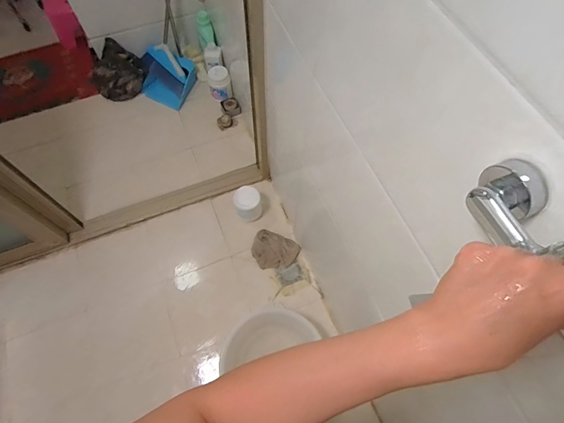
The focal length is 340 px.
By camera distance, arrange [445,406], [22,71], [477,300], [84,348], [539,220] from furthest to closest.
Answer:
[22,71]
[84,348]
[445,406]
[539,220]
[477,300]

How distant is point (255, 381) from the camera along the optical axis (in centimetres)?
28.6

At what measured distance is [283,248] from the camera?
1.381 m

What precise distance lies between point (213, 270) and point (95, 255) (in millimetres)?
472

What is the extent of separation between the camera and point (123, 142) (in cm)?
160.0

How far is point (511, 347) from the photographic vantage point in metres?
0.218

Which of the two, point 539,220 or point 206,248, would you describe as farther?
point 206,248

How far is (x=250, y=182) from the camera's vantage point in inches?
61.20

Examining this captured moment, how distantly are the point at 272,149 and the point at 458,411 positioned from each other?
1.068 meters

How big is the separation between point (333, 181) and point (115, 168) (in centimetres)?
95.1

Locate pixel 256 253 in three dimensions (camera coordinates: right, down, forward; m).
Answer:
(-0.101, 0.168, 1.377)

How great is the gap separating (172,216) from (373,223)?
83.4 centimetres

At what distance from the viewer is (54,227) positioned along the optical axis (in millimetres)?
1290

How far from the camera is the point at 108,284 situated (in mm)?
1347

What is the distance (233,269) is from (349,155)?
635 millimetres

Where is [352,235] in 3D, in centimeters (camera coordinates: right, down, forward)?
(26.3, 8.9, 128.5)

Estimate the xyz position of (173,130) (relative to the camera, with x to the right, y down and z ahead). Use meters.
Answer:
(-0.531, -0.395, 1.672)

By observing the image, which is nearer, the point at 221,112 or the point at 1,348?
the point at 1,348

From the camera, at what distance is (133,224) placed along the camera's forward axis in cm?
144.4

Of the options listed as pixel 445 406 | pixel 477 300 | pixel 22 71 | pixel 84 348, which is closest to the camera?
pixel 477 300

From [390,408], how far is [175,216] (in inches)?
42.66

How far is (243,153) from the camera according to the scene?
175.6cm
